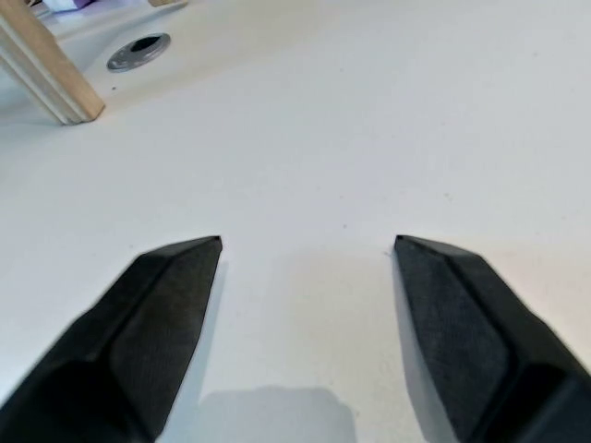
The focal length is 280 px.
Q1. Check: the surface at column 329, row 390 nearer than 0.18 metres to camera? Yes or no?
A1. Yes.

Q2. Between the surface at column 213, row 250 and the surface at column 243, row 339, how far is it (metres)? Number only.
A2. 0.032

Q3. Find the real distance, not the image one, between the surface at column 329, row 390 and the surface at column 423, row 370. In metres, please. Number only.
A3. 0.028

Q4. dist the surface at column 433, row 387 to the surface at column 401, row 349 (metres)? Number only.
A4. 0.012

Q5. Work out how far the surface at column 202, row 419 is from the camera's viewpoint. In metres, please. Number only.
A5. 0.084

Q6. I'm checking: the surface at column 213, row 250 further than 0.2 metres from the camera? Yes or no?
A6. No.

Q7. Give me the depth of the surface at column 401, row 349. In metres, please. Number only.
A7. 0.085

